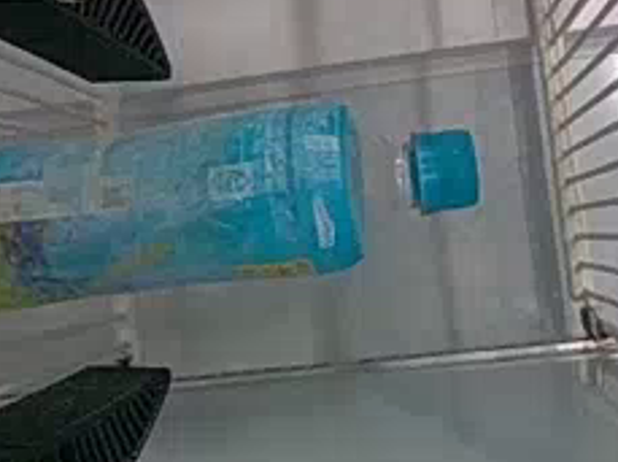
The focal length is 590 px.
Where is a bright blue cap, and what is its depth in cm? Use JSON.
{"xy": [446, 171], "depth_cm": 20.3}
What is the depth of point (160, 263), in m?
0.204
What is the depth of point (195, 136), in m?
0.205
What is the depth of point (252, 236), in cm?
19.6
